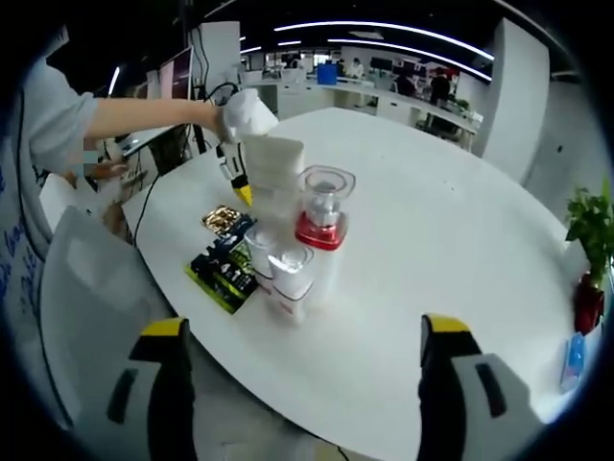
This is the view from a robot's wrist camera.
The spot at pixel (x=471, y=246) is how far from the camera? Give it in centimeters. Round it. 30
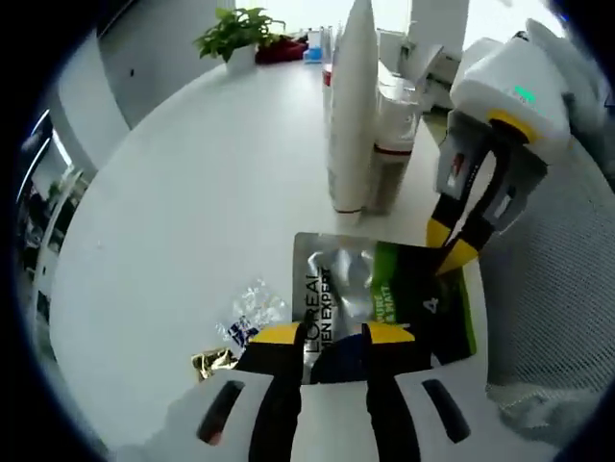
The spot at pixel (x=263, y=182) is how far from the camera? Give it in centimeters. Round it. 23
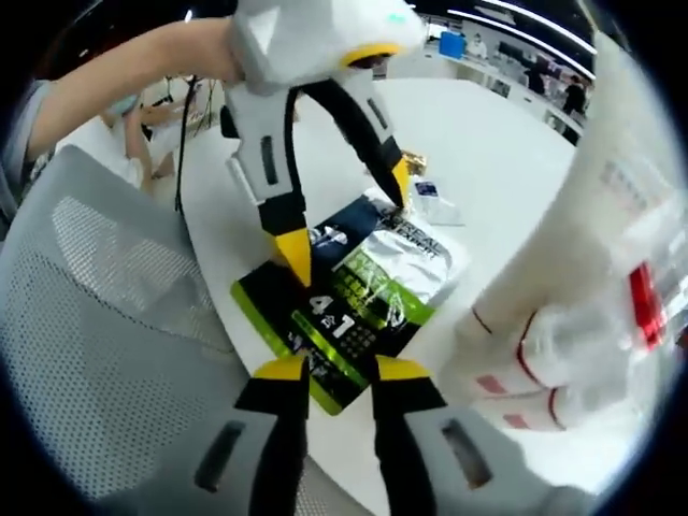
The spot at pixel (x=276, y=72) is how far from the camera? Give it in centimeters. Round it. 7
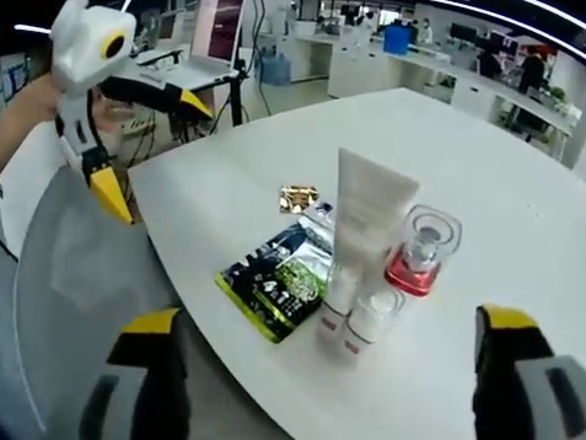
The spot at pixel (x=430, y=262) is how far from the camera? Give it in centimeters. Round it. 15
